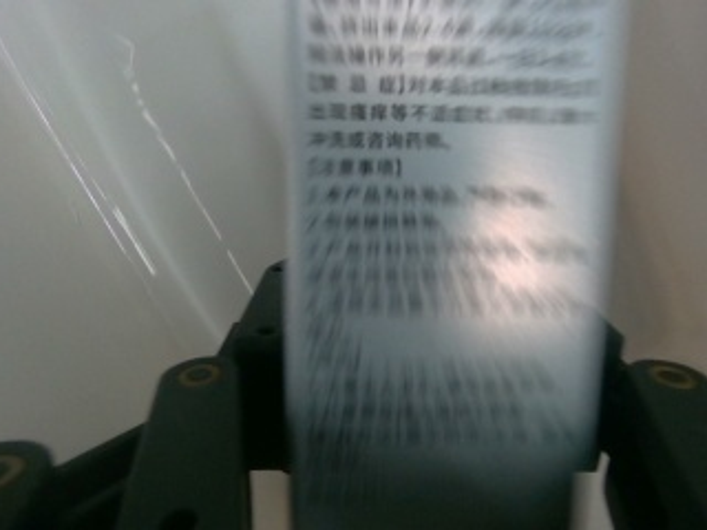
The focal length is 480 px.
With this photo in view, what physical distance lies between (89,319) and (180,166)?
2.37 inches

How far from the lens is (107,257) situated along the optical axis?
0.518 feet

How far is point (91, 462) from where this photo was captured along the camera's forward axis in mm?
66

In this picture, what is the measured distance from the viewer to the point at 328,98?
0.199 ft

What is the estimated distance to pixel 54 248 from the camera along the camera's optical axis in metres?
0.157

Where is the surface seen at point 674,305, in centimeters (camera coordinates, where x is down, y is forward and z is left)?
(1.4, 16.5, -11.2)

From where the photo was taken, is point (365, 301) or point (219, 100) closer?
point (365, 301)

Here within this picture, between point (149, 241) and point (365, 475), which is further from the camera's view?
point (149, 241)

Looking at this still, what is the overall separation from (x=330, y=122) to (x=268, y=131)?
0.096 m

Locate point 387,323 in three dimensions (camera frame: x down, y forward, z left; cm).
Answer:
(0.8, 6.5, -0.5)

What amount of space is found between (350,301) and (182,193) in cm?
10.9

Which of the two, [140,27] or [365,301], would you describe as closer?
[365,301]

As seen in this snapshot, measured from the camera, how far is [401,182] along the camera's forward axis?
6.2 centimetres

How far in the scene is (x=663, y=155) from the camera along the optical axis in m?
0.155

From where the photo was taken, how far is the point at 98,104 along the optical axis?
5.89 inches

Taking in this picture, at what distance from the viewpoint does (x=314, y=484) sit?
0.226ft

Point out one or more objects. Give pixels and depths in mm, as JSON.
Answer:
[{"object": "printed pack", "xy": [447, 266], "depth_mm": 64}]

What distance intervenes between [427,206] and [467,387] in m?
0.026
